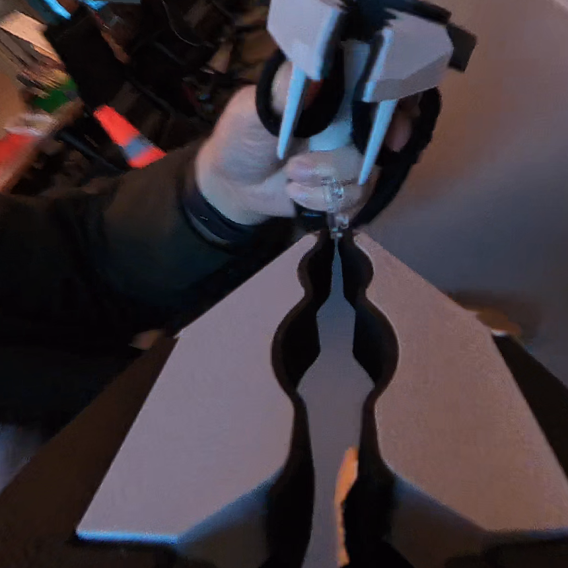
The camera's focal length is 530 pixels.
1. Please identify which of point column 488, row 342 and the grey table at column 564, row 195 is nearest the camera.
point column 488, row 342
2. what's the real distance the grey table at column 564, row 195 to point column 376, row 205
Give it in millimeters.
94
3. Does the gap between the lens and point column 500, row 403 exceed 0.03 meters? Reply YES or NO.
YES
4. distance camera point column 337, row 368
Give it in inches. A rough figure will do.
11
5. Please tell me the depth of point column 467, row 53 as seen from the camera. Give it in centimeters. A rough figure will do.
20
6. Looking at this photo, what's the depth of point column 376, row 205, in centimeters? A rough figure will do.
27
